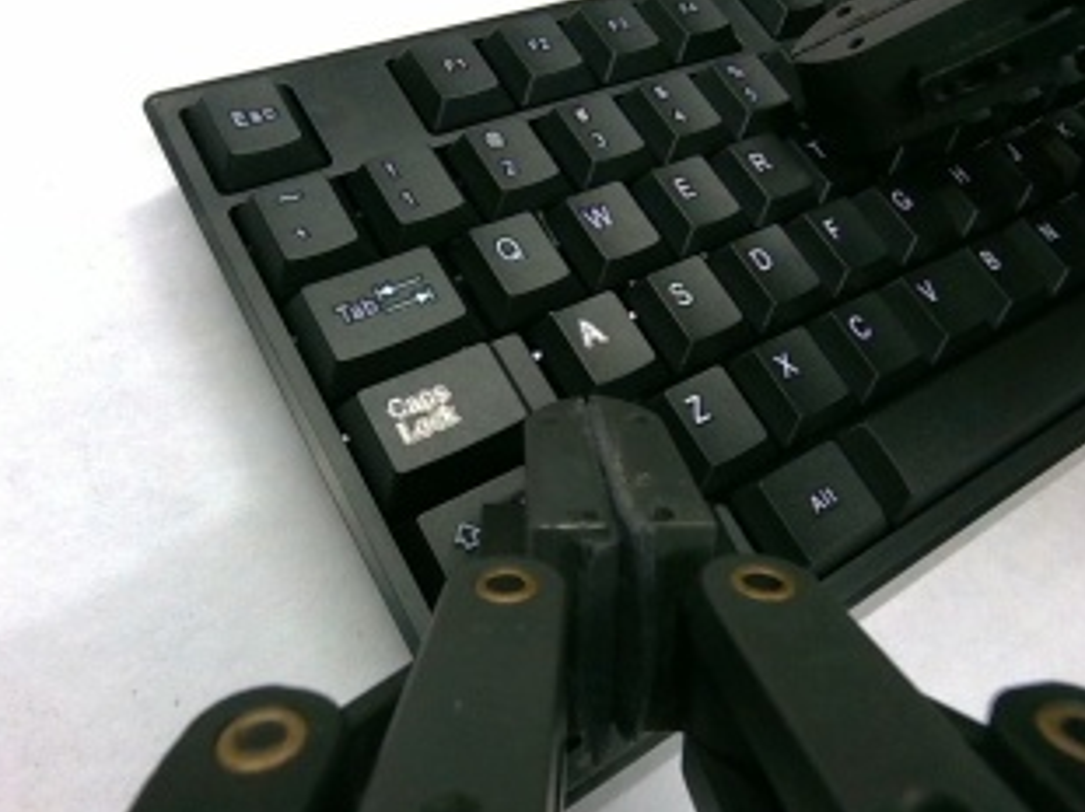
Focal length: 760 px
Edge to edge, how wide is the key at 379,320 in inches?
0.6
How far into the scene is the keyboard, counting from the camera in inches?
5.3
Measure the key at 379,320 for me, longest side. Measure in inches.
1.0
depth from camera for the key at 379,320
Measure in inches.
4.5
